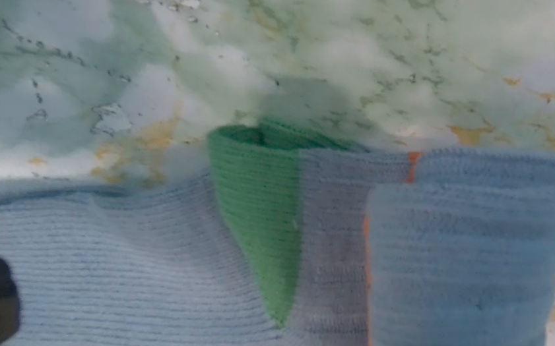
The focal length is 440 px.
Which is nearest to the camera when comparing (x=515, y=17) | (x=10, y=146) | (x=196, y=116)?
(x=515, y=17)

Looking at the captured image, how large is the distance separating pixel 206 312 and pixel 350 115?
0.234ft

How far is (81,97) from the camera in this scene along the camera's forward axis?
0.156 m

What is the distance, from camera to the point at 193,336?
5.67 inches

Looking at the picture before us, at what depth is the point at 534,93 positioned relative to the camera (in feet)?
0.368

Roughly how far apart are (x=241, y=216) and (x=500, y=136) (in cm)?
7.5

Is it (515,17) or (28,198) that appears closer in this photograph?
(515,17)

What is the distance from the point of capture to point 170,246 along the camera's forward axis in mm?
144

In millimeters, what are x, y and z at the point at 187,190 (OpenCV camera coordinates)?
(-25, 5, 144)

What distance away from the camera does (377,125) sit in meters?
0.127

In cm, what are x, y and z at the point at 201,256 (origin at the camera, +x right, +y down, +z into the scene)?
(-2.1, 2.4, 14.0)

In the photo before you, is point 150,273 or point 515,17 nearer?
point 515,17

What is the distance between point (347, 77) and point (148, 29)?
0.061 meters

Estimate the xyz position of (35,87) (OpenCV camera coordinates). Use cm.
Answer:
(-7.1, -2.4, 16.1)

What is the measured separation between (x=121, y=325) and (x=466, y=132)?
121 millimetres

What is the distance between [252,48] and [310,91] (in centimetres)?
2.1

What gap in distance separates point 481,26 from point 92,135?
4.77 inches

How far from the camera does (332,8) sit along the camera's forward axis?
0.421 feet

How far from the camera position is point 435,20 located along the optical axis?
0.391ft

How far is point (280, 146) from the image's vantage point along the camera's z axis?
13.5 centimetres

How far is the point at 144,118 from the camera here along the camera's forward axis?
150mm

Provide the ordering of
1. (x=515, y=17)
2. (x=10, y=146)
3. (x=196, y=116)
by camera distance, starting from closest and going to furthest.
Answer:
(x=515, y=17)
(x=196, y=116)
(x=10, y=146)

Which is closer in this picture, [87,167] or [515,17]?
[515,17]
